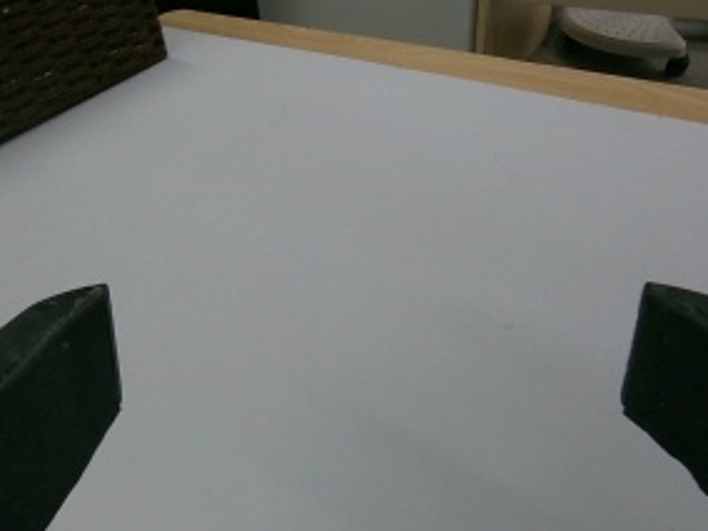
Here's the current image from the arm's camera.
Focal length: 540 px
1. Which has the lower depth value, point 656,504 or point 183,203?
The nearer one is point 656,504.
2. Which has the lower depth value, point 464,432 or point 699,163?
The nearer one is point 464,432.
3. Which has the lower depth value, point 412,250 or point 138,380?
The nearer one is point 138,380.
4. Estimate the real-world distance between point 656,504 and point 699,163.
approx 0.222 m
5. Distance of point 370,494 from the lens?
It's about 0.195 m away.
